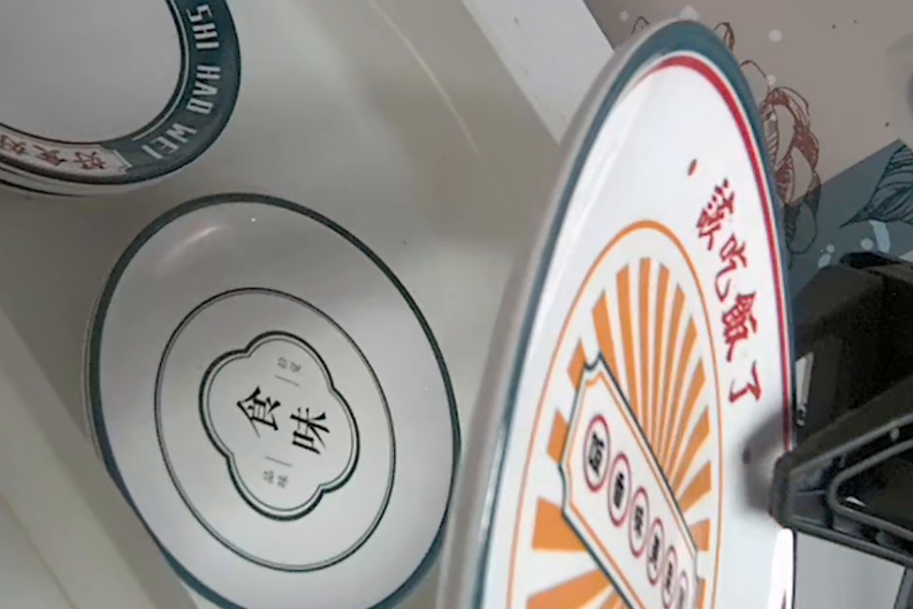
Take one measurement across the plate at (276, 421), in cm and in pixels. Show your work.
True size ≈ 18.4 cm
Edges: (154, 225), (401, 596)
Size in the image = √((401 - 154)² + (596 - 225)²) = 446 px
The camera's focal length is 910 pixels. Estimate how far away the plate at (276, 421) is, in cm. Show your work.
Distance from the camera = focal length × true size / size in the image = 910 × 18.4 / 446 = 37.5 cm
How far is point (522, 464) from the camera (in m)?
0.116
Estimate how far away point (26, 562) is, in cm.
31.3
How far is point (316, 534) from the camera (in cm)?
38.2
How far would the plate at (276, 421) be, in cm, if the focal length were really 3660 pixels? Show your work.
Distance from the camera = focal length × true size / size in the image = 3660 × 18.4 / 446 = 151.0 cm
